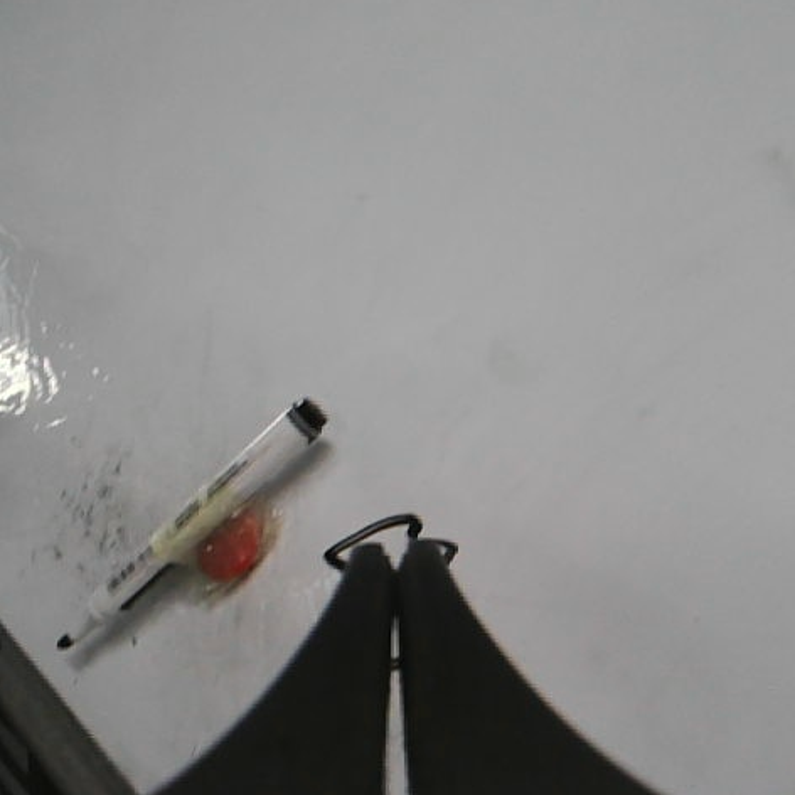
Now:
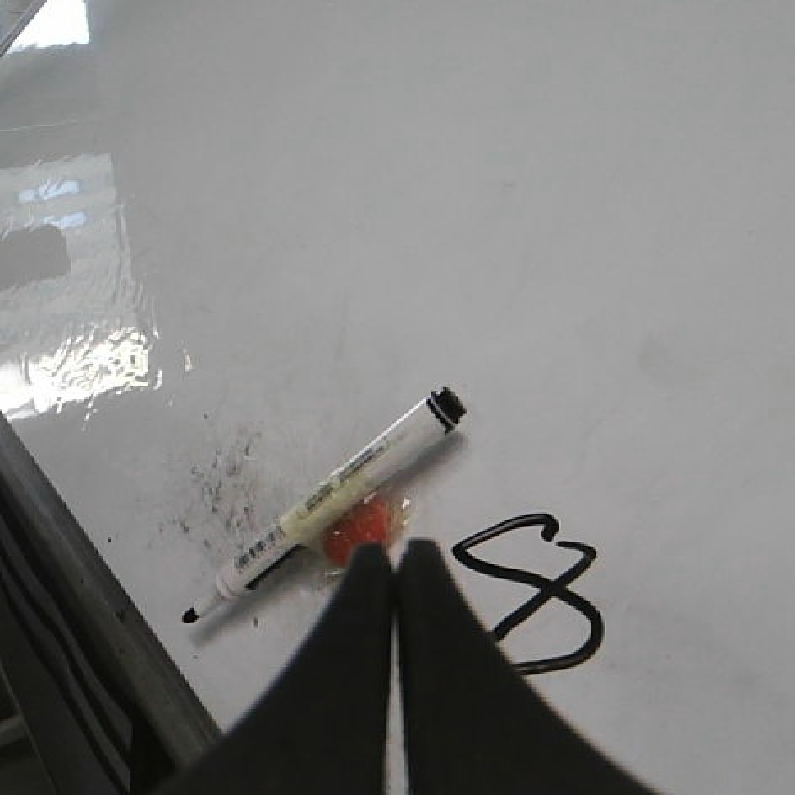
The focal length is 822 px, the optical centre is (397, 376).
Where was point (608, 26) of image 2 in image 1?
[449, 39]
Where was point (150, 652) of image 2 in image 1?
[27, 682]
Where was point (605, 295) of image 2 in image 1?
[454, 302]
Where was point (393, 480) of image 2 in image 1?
[260, 493]
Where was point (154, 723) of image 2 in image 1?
[34, 753]
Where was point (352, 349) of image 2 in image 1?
[219, 363]
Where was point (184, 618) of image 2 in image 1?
[59, 645]
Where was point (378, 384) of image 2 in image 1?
[245, 397]
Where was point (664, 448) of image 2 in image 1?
[509, 446]
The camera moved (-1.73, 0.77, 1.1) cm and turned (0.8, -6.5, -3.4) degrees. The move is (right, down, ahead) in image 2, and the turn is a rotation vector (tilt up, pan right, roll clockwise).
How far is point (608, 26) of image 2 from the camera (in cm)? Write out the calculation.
Same point in image 1: (449, 39)
Lens distortion: small
With the camera's turn undone = (449, 39) rotated by (-0.8, 6.5, 3.4) degrees = (563, 54)
Shift in x = 563 - 608 = -45 px
Pixels from centre = 563 - 397 = 166 px
Depth = (focal length · move right - pixels from centre · move ahead) / shift = (822 · (-1.73) - 166 · 1.1) / (-45) = (-1422.06 - 182.6) / (-45) = -1604.66 / (-45) = 35.7 cm
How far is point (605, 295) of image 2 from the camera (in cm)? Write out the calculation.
Same point in image 1: (454, 302)
Lens distortion: small
With the camera's turn undone = (454, 302) rotated by (-0.8, 6.5, 3.4) degrees = (553, 319)
Shift in x = 553 - 605 = -52 px
Pixels from centre = 553 - 397 = 156 px
Depth = (focal length · move right - pixels from centre · move ahead) / shift = (822 · (-1.73) - 156 · 1.1) / (-52) = (-1422.06 - 171.6) / (-52) = -1593.66 / (-52) = 30.6 cm
